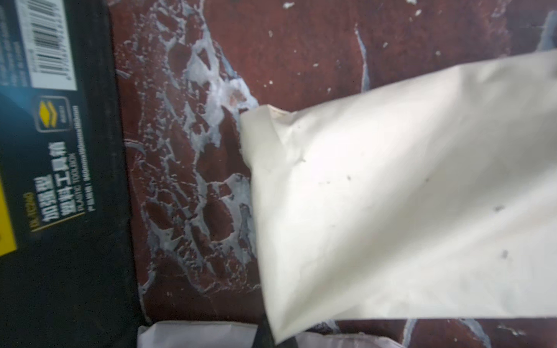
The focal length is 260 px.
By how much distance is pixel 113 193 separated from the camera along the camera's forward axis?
0.156 metres

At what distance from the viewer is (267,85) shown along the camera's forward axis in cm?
13.0

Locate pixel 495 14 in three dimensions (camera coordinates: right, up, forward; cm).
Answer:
(8.0, 5.5, 9.7)

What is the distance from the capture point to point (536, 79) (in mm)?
91

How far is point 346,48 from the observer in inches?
4.53

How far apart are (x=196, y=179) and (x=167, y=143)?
0.090 ft

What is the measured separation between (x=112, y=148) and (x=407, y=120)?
15.9cm

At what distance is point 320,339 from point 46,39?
0.630ft

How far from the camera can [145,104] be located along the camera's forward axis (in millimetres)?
156

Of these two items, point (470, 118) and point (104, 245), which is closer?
point (470, 118)

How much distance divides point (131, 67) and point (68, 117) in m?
0.046

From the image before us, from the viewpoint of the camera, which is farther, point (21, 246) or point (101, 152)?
point (101, 152)

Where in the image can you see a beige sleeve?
(444,206)

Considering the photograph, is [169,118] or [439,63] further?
[169,118]

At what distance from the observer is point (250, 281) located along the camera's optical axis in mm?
156

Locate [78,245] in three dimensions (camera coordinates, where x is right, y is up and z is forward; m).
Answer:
(-0.110, -0.037, 0.138)

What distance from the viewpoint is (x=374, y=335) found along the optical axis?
0.135 meters

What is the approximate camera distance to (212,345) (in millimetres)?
157
